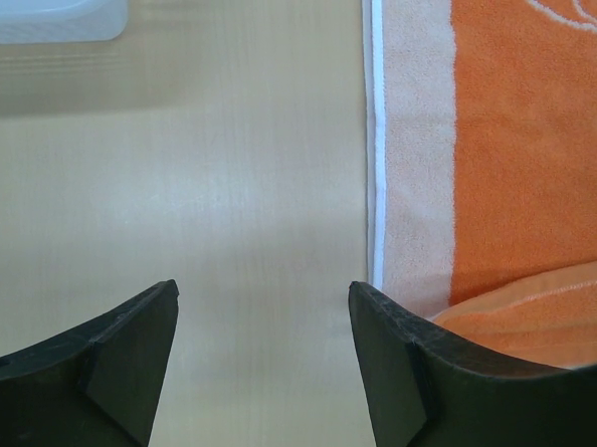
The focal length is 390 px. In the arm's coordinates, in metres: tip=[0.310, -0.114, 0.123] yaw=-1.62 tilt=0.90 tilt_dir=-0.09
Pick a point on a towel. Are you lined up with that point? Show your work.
Towel: at (483, 99)
Going straight down, the gripper lands at: (261, 272)
Offset right in the image ~ 0.146 m
Offset up in the image ~ 0.112 m
Image right, in the arm's axes = (cos(yaw), sin(yaw)) = (cos(-1.62), sin(-1.62)) = (-0.049, -0.999)
Image up, in the arm's axes = (-sin(yaw), cos(yaw)) = (0.999, -0.049)
Move = offset right * image right + offset up * image up = 0.146 * (-0.049, -0.999) + 0.112 * (0.999, -0.049) = (0.105, -0.151) m
Target = tip + move = (0.310, -0.114) + (0.105, -0.151) = (0.415, -0.265) m
Distance to move = sqrt(0.105**2 + (-0.151)**2) = 0.184 m
Lined up (within 0.02 m)? 0.184 >= 0.02, so no
